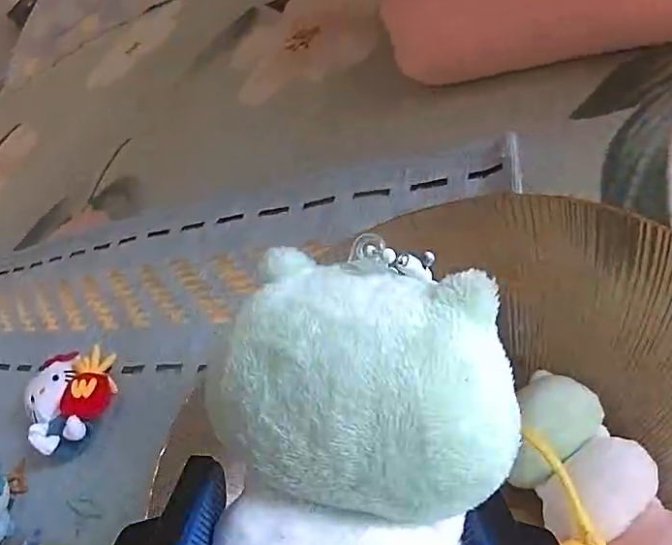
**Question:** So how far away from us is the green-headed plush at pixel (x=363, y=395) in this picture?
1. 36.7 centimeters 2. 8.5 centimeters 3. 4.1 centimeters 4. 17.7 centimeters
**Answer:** 2

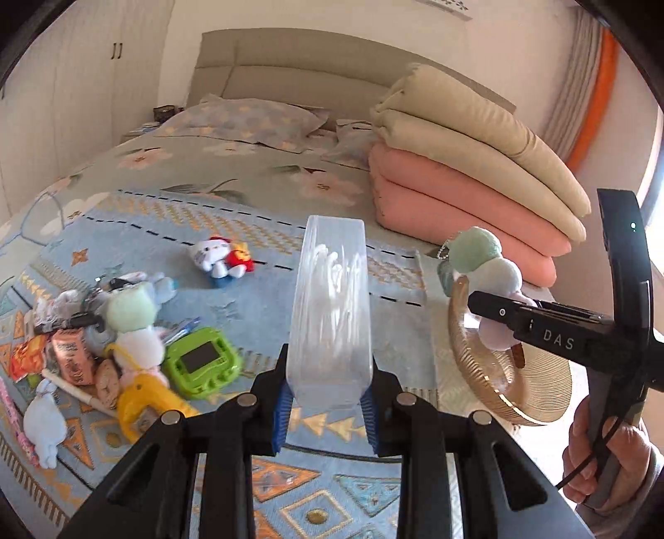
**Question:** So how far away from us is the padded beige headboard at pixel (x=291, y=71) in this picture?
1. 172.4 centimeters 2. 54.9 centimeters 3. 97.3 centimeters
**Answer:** 3

